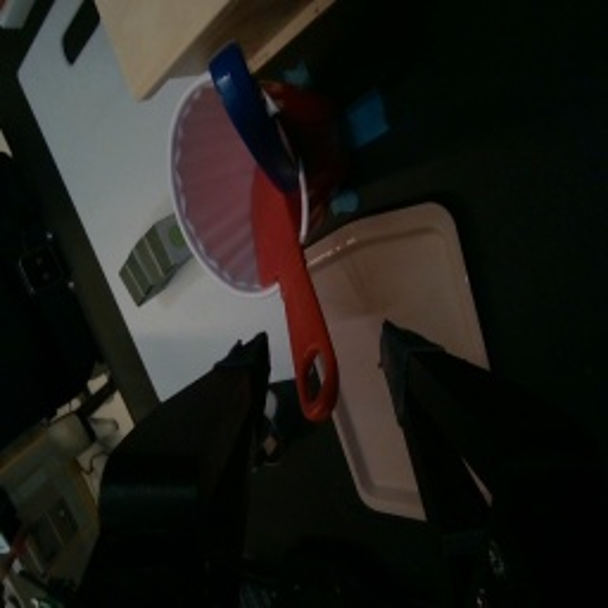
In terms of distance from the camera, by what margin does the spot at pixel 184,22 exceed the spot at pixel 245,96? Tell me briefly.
by 2.0 inches
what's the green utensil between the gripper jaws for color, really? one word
Red
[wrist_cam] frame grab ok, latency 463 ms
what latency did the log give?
463 ms
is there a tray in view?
Yes, there's a light pinkish tray on the dark surface.
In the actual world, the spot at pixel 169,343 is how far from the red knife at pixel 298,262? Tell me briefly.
Straight line: 14.4 inches.
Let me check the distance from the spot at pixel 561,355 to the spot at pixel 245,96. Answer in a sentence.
I'd say 9.7 inches.
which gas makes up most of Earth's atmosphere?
Nitrogen
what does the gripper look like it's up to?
It seems to be lining up to grab the red utensil by its handle.
